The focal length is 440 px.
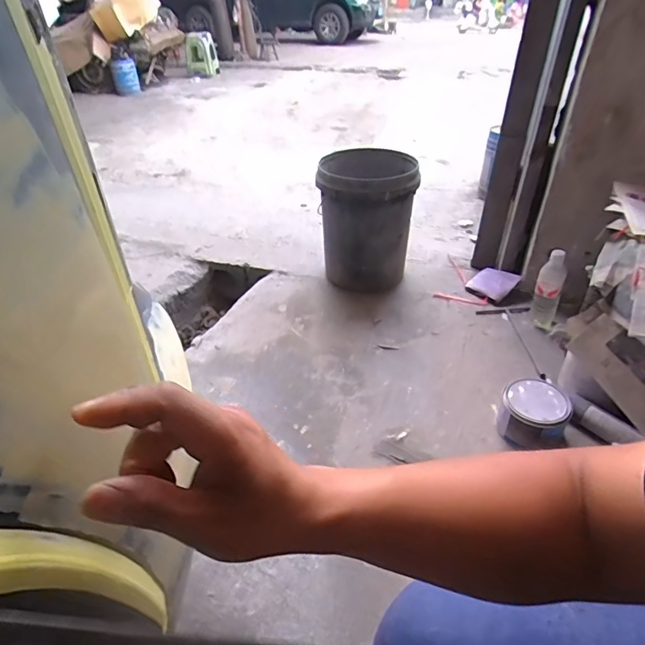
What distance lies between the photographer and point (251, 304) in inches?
54.41

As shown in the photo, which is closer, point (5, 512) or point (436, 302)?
point (5, 512)

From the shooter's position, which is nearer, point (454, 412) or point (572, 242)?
point (454, 412)

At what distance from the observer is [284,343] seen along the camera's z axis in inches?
48.11

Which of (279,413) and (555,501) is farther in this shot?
(279,413)

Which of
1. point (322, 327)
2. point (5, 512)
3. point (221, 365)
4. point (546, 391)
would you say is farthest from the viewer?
point (322, 327)

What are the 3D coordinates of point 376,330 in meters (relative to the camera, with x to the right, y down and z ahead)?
(0.153, 0.023, 1.265)

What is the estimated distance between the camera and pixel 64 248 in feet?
0.808

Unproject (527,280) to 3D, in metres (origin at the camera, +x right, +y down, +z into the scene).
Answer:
(0.620, -0.127, 1.344)

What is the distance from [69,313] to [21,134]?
9.2 centimetres

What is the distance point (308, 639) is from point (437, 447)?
0.439 metres

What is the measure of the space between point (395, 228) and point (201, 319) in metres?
0.763

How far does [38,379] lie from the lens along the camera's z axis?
209mm

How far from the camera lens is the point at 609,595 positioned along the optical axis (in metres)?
0.285

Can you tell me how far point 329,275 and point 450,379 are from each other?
1.812ft

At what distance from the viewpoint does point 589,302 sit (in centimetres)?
103.3

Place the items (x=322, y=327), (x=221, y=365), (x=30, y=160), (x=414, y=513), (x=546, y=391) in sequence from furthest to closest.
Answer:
(x=322, y=327) > (x=221, y=365) > (x=546, y=391) > (x=414, y=513) > (x=30, y=160)

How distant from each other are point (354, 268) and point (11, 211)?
1.170 metres

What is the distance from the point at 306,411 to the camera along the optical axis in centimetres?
102.7

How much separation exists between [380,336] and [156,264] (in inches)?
33.61

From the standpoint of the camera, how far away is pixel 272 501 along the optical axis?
229mm

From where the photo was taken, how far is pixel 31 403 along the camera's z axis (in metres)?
0.204

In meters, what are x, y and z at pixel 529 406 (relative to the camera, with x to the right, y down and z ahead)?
(0.427, 0.173, 0.916)
